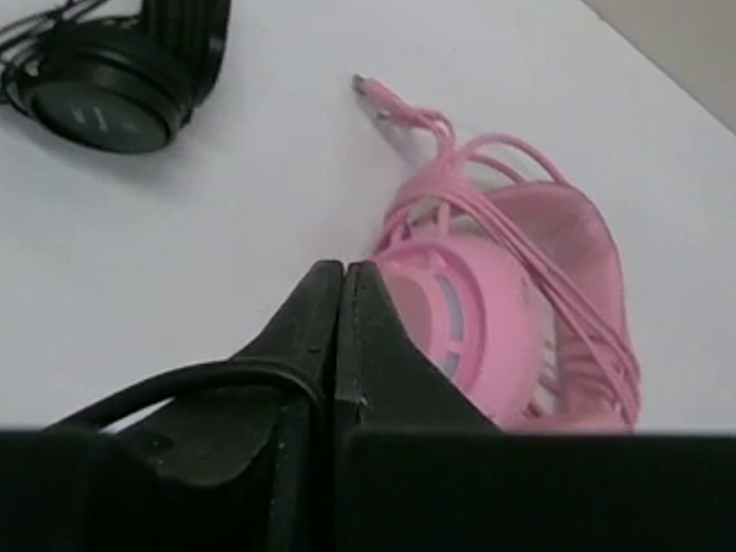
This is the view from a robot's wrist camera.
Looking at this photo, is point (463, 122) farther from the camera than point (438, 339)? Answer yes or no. Yes.
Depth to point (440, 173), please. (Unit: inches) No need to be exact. 17 in.
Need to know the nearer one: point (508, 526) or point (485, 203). Point (508, 526).
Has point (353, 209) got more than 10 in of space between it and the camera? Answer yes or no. Yes.
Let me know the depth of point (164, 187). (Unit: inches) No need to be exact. 17 in.
